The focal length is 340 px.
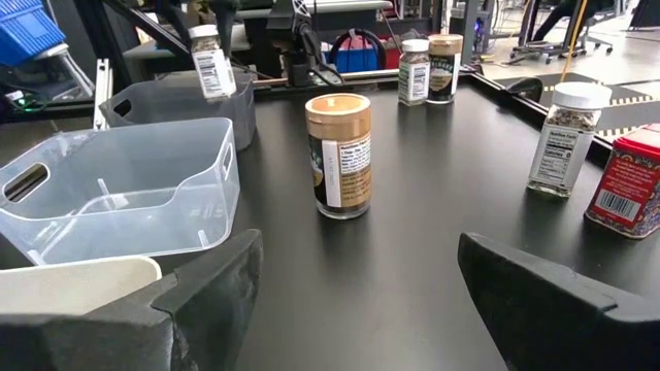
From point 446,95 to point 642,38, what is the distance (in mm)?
6540

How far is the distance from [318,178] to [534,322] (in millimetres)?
261

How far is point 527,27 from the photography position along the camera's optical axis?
4390 millimetres

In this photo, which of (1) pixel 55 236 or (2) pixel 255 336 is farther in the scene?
(1) pixel 55 236

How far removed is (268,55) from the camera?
96.7cm

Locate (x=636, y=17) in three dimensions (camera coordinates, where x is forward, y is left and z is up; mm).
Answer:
(4918, -4475, 2535)

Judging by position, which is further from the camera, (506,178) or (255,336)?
(506,178)

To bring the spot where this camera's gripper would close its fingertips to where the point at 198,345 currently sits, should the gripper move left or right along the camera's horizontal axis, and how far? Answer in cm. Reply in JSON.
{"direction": "left", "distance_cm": 3.7}

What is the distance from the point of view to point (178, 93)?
1.797 feet

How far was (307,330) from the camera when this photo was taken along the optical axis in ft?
0.776

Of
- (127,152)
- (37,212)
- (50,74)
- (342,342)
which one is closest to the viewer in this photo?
(342,342)

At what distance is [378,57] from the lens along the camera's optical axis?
214.1 cm

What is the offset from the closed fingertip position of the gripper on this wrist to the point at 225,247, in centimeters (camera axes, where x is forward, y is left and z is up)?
(-1.8, 4.0, 0.2)

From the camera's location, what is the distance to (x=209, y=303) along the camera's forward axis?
0.228 feet

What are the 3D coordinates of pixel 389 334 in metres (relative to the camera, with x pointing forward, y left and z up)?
(0.230, -0.038, -0.101)

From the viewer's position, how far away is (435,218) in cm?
32.9

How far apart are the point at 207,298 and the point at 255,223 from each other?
0.922ft

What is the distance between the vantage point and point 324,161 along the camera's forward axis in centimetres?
30.8

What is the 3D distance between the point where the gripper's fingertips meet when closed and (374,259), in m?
0.188

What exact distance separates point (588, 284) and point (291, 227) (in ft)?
0.926

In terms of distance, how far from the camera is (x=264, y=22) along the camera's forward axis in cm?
92.8

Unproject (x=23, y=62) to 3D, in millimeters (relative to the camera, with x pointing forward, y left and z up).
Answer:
(2461, 2317, 933)

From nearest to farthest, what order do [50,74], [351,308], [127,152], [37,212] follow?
[351,308]
[37,212]
[127,152]
[50,74]

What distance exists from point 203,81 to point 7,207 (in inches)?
10.86

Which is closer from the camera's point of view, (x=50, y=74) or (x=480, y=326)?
(x=480, y=326)

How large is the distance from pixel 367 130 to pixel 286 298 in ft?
0.523

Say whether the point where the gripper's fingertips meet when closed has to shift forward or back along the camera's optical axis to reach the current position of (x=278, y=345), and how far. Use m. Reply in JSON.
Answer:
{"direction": "forward", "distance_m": 0.119}
